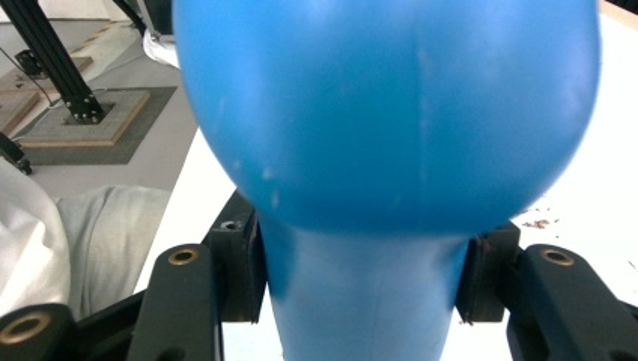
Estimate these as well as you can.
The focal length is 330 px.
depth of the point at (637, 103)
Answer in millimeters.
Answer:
292
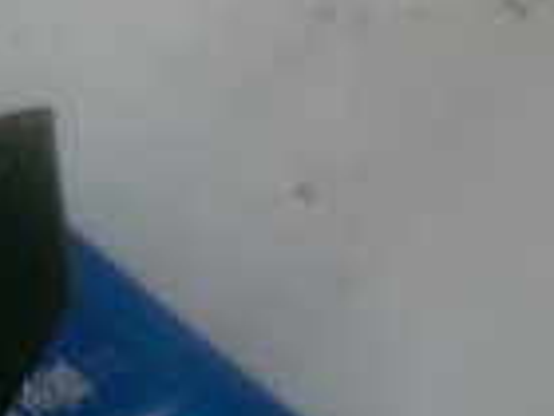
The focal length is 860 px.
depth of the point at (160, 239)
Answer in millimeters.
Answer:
395
